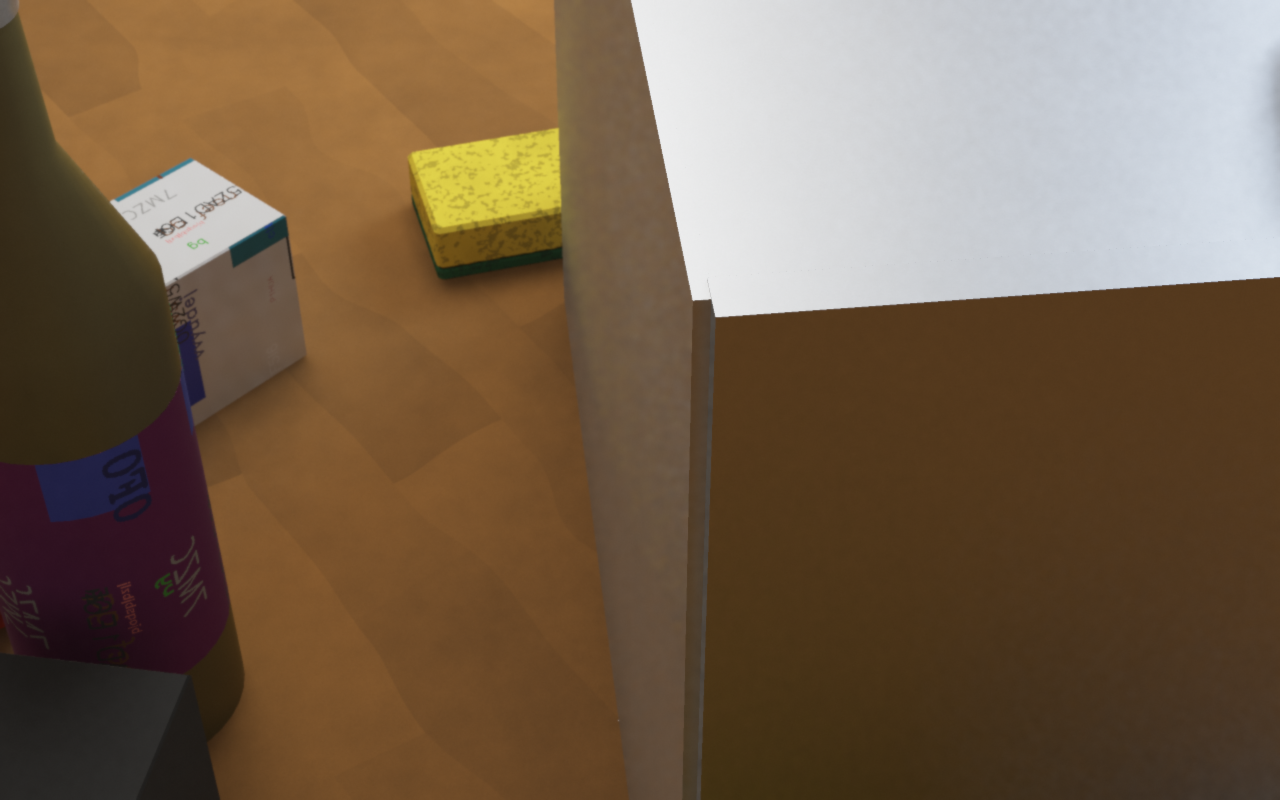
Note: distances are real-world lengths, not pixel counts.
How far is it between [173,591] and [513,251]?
0.975 ft

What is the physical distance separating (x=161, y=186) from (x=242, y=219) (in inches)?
1.72

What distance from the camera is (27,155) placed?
21.97 inches

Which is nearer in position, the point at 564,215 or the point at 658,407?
the point at 658,407

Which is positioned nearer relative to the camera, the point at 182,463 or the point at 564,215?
the point at 182,463

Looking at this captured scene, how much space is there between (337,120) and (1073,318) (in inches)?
26.64

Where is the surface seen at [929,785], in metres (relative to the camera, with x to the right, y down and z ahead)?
(0.069, 0.092, 0.477)

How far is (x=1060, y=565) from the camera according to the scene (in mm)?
429

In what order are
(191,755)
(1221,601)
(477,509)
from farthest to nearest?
(477,509) → (191,755) → (1221,601)

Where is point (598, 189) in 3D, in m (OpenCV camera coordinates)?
(-0.013, -0.065, 0.615)

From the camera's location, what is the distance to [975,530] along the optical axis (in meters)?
0.418

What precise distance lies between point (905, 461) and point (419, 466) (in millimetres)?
439

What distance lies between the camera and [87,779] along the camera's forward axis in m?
0.585

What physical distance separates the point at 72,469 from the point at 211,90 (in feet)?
1.506

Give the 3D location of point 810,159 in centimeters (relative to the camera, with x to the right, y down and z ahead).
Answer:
(3.5, -5.0, 41.0)

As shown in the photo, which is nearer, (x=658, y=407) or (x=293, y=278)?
(x=658, y=407)

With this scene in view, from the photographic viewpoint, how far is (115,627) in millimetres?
652

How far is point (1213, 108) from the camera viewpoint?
42.3 cm

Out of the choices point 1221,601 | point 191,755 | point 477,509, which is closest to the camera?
point 1221,601

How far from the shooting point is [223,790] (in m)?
0.695

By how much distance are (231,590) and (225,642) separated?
6.6 centimetres

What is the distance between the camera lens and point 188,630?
2.210 ft

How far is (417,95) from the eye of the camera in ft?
3.346
